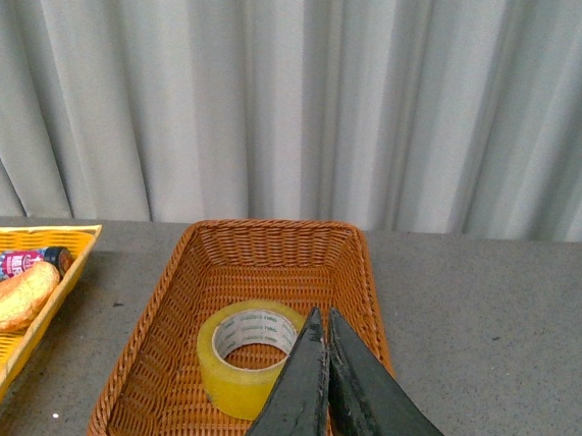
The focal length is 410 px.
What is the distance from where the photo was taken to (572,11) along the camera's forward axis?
52.7cm

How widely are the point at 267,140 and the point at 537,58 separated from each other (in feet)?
1.308

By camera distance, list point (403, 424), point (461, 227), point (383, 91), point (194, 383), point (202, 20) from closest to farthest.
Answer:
point (403, 424)
point (194, 383)
point (202, 20)
point (383, 91)
point (461, 227)

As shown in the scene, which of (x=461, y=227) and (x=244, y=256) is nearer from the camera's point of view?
(x=244, y=256)

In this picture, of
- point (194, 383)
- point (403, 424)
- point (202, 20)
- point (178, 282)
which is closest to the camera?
point (403, 424)

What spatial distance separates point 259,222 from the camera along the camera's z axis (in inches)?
22.63

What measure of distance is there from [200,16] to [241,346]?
0.423 meters

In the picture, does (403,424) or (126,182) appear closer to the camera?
(403,424)

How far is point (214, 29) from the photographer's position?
54.6 centimetres

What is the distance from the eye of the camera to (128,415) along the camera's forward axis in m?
0.333

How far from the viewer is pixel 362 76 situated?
59.4 cm

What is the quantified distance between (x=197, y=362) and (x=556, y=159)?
59.3 cm

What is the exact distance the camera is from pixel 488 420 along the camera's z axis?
385 millimetres

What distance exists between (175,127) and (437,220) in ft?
1.488

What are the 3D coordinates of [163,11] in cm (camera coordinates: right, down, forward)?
(-17.0, -27.5, 53.8)

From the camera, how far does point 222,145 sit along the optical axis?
629mm

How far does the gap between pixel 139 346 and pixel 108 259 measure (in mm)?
279

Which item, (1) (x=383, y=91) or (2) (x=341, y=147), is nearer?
(1) (x=383, y=91)

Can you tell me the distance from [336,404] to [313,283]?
18.40 inches

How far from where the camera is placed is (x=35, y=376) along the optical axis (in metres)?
0.420

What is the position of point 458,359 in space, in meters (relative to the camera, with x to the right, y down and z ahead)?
(0.185, 0.157, 0.450)

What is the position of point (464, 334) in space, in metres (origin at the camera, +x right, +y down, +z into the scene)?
(0.206, 0.139, 0.483)

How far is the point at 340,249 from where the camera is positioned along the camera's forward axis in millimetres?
569
